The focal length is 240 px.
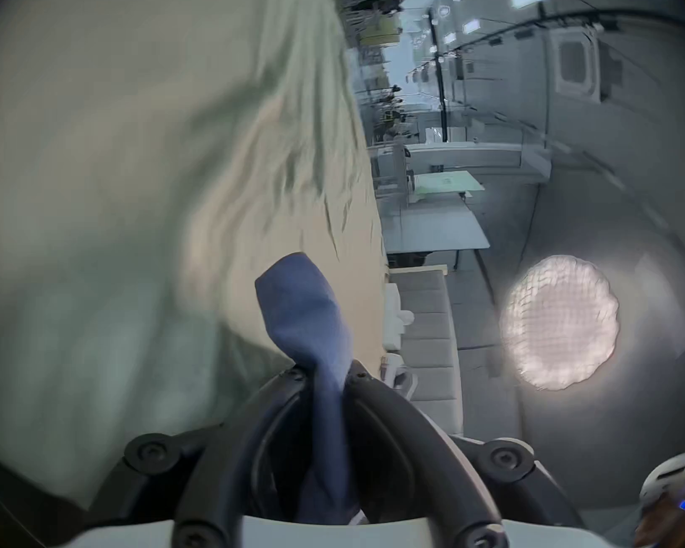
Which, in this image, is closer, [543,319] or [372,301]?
[372,301]

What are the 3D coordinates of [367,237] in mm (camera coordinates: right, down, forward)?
(81, -116, 756)

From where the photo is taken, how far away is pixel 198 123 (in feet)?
0.356

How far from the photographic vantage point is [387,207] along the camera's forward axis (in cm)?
413.4

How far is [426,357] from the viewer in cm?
107.3

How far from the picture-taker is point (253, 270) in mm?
176

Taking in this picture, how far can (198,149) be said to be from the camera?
0.113m

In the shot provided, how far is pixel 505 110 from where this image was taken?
4.979 m

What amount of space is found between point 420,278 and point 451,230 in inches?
87.34

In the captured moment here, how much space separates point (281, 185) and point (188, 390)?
0.625 ft

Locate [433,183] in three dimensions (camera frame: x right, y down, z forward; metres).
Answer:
(1.685, -1.659, 3.992)

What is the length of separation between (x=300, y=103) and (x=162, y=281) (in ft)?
0.905

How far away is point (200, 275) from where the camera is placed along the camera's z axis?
0.407 feet

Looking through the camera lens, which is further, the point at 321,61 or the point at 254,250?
the point at 321,61

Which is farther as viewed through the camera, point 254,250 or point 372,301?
point 372,301

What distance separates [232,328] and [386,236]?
341.1cm

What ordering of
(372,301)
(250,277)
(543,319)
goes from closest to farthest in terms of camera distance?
(250,277), (372,301), (543,319)

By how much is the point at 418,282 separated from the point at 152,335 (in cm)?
141.3

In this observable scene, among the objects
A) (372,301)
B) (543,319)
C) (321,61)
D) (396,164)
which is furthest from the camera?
(396,164)

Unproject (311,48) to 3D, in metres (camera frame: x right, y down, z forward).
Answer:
(-0.052, -0.375, 0.276)

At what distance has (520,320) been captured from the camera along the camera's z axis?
125.2 cm

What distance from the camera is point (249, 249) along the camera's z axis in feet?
0.564

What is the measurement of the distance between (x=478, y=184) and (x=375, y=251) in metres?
3.936
